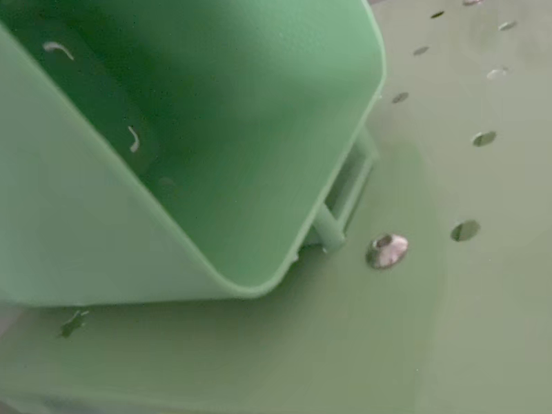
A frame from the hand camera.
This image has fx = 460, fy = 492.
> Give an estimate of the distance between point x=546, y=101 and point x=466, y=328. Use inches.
about 2.5 in
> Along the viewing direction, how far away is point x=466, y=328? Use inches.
about 2.8 in
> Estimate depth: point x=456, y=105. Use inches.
about 4.9 in
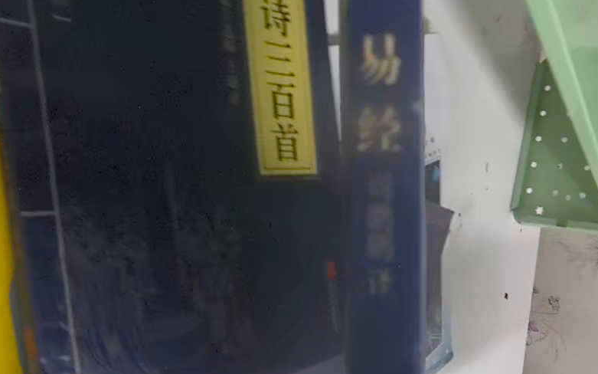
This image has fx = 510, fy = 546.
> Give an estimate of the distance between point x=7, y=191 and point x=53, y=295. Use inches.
about 1.1 in
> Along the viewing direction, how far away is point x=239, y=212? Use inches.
about 8.1 in
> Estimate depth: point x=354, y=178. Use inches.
about 2.4 in
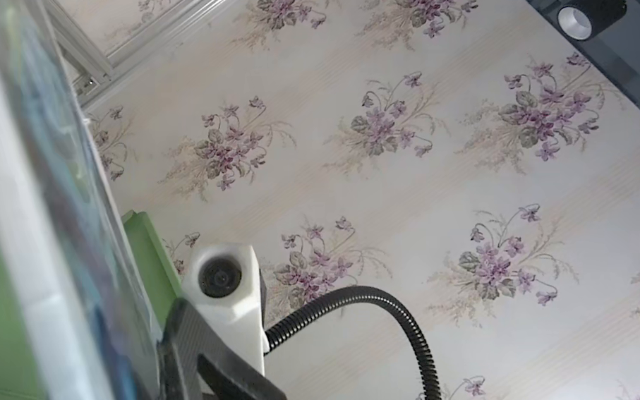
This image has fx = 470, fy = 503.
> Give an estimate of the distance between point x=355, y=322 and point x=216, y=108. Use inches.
about 13.7 in
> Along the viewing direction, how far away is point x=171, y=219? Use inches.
about 27.5 in
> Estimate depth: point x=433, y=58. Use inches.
about 29.6 in
